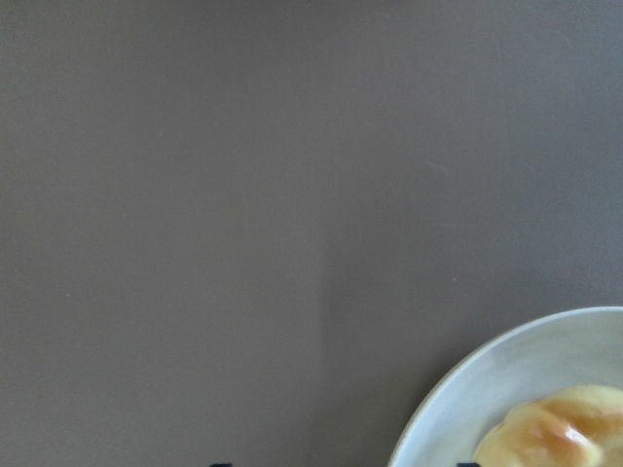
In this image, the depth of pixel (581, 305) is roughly 21.9 cm.
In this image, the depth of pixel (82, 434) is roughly 20.2 cm.
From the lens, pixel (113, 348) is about 20.5 cm away.
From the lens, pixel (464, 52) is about 22.1 cm away.
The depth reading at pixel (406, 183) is 21.6 cm.
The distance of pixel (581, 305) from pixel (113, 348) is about 22.1 cm.
